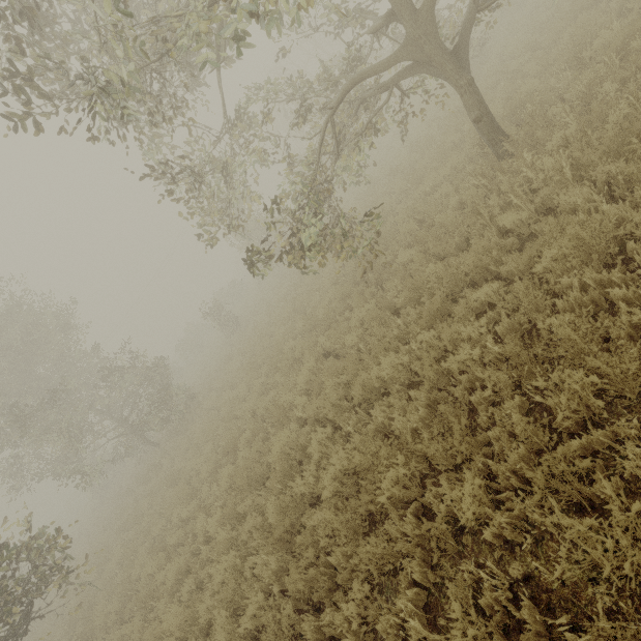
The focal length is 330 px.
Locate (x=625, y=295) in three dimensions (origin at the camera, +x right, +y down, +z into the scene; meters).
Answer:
(3.38, -0.28, 3.70)

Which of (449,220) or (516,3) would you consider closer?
(449,220)

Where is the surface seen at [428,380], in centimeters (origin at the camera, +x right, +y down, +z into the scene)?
(158, 88, 489)

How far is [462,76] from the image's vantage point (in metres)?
6.66

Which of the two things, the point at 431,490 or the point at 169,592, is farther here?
the point at 169,592

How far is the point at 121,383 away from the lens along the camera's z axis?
17.5m

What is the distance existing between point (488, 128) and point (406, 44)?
2.39 metres

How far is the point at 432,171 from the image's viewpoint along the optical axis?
1032 cm

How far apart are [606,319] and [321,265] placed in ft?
17.0

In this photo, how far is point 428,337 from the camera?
18.5ft

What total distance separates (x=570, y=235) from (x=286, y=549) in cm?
663

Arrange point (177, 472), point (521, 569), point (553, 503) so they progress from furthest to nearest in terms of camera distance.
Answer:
point (177, 472), point (521, 569), point (553, 503)

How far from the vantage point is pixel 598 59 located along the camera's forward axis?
21.7ft

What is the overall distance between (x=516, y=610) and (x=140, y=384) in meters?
18.7

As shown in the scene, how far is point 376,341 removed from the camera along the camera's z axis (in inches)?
270

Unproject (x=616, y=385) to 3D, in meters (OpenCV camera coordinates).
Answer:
(2.85, 0.63, 3.23)

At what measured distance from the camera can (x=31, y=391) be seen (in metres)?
16.6

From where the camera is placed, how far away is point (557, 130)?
639 centimetres

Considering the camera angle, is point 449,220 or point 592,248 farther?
point 449,220

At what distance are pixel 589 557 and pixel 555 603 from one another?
525 mm

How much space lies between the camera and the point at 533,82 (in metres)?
8.38

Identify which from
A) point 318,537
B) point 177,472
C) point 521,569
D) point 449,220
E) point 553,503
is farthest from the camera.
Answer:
point 177,472

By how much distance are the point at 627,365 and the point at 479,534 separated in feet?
7.49
